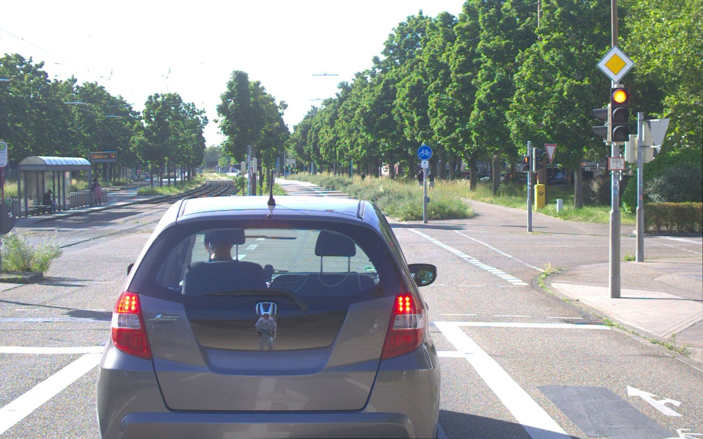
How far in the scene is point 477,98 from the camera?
75.4m

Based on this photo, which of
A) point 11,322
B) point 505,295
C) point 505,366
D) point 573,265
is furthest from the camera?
point 573,265

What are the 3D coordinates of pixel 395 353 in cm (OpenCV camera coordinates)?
(22, 65, 594)

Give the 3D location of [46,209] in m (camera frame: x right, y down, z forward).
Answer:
(-15.18, -0.27, 62.93)

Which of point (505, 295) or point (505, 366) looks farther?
point (505, 295)

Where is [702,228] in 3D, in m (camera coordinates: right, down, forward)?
(12.24, 0.48, 43.53)

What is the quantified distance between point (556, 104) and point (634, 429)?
45.3 metres

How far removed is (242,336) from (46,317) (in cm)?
1034

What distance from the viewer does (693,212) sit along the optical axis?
43.5 m

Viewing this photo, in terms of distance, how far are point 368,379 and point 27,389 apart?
4.99 metres

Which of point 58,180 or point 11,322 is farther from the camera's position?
point 58,180

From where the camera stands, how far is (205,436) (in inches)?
223

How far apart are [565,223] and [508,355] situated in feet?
121

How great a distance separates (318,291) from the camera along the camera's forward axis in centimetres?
716

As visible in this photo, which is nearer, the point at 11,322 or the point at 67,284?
the point at 11,322

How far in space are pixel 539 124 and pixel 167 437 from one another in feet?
164

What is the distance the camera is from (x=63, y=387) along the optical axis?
32.4 feet

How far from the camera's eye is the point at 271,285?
740cm

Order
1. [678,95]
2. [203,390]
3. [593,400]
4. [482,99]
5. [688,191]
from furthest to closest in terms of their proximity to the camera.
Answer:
1. [482,99]
2. [678,95]
3. [688,191]
4. [593,400]
5. [203,390]

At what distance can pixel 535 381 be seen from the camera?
1063 cm

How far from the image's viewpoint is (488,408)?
9.23m

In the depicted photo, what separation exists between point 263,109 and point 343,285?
162 ft

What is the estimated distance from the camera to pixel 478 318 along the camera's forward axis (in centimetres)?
1620
